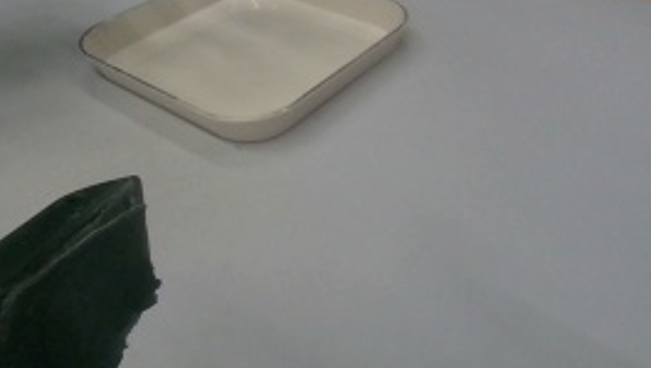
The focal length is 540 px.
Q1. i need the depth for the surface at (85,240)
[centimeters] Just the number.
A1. 7.0

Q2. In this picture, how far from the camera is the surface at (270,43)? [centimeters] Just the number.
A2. 32.8

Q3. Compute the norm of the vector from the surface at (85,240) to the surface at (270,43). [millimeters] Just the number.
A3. 275

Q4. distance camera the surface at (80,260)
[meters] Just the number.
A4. 0.069

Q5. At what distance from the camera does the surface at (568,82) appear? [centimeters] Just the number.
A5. 28.5

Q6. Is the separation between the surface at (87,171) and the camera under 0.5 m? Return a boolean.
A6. True

